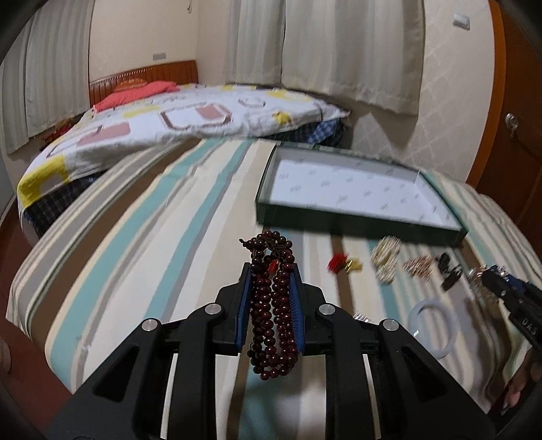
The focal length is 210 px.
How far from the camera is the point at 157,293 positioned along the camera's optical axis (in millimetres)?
171

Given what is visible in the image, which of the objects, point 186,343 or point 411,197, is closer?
point 186,343

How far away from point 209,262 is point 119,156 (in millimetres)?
492

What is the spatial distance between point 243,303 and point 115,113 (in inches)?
51.47

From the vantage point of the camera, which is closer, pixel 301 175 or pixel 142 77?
pixel 301 175

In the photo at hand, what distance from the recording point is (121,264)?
191mm

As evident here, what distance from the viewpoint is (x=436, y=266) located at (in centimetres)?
21.0

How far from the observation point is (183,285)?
183mm

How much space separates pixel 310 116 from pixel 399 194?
66.3cm

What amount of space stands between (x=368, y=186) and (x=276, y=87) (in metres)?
1.24

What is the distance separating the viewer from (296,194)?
315 mm

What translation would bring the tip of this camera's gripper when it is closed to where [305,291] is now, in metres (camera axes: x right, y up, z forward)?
(0.016, 0.002, -0.040)

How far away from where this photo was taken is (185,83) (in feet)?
6.74

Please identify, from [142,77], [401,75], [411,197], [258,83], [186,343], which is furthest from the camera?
[142,77]

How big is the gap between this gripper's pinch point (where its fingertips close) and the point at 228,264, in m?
0.09

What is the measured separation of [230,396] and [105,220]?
293 millimetres

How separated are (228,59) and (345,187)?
5.721 ft

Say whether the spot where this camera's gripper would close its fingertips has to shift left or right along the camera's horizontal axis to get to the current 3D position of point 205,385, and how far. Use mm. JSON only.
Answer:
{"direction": "left", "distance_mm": 17}

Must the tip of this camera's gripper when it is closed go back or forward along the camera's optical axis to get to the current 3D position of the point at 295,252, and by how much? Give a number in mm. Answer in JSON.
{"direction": "forward", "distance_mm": 96}

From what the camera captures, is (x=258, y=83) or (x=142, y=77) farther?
(x=142, y=77)

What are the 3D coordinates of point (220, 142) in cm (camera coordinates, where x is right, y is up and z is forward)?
(-13.1, 19.7, 50.4)

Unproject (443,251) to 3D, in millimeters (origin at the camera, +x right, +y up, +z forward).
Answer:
(259, -50, 231)

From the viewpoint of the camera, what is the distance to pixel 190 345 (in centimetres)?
5.4

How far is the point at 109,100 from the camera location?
1312mm

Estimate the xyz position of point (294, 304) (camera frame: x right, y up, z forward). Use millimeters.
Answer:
(11, -40, 91)

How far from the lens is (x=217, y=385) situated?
0.11 m

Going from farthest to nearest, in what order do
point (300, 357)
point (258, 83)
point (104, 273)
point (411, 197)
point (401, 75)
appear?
point (258, 83) → point (401, 75) → point (411, 197) → point (104, 273) → point (300, 357)
